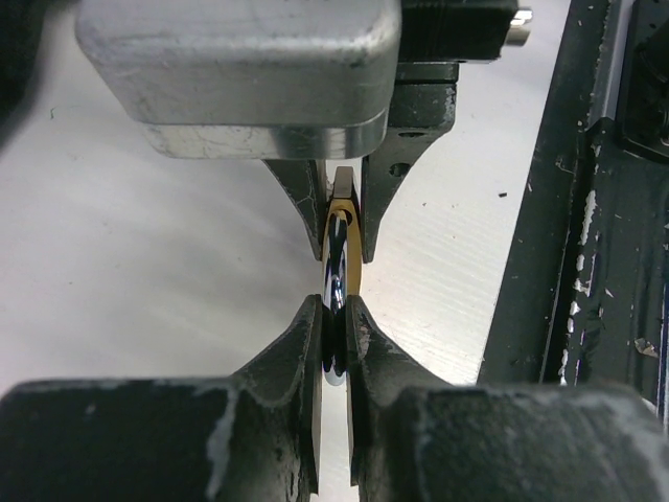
Is pixel (x=292, y=392) in front of pixel (x=394, y=181), as seen from the camera? Reply YES or NO. Answer: YES
Is pixel (x=295, y=86) in front of the chrome shackle located at (x=335, y=278), as seen from the camera? Reply YES or NO. Answer: YES
Is pixel (x=450, y=15) in front of pixel (x=422, y=379), as seen from the camera? Reply YES or NO. Answer: YES
What's the depth of pixel (x=631, y=327) in this frame in centimetres? Answer: 25.2
Distance of pixel (x=111, y=208) from camera < 10 cm? Reply YES or NO. Answer: NO
